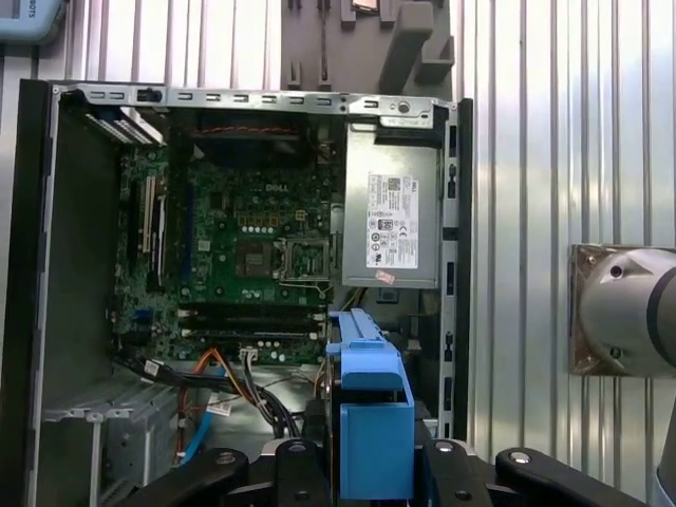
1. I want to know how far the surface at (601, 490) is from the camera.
Around 9.7cm.
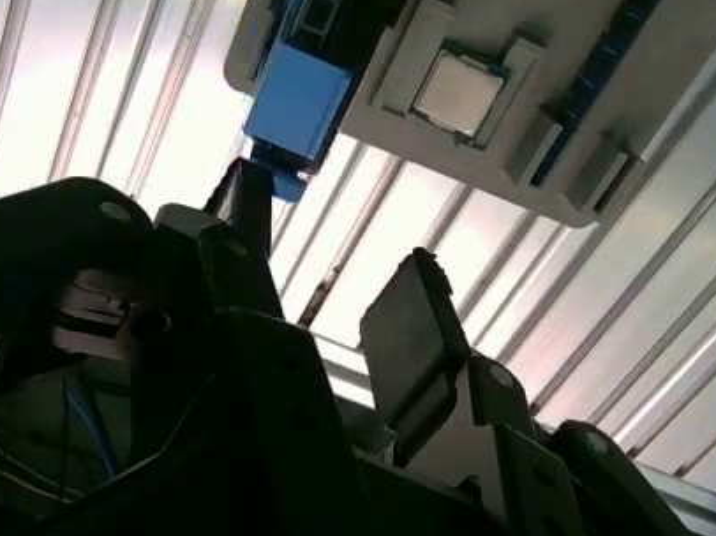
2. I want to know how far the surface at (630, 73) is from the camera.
Around 34.5cm.
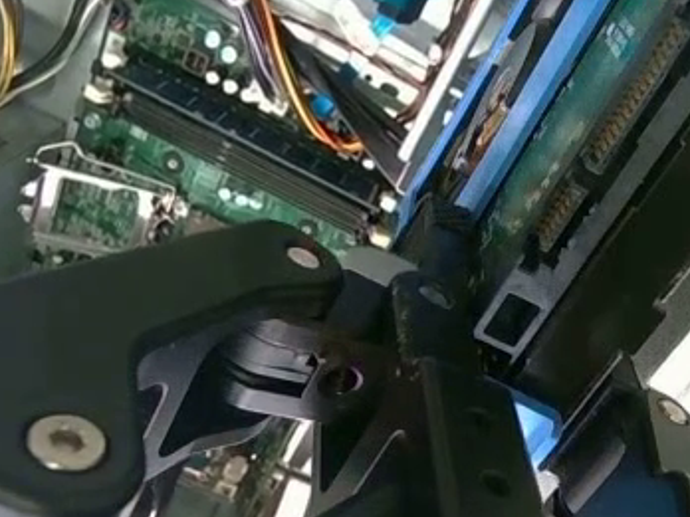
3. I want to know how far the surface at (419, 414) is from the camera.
Around 9.0cm.
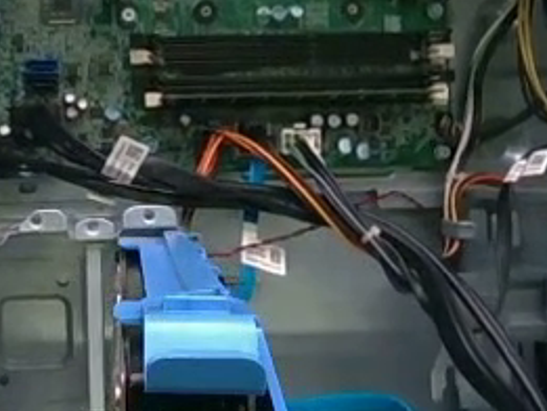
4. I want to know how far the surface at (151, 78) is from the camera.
Around 39.2cm.
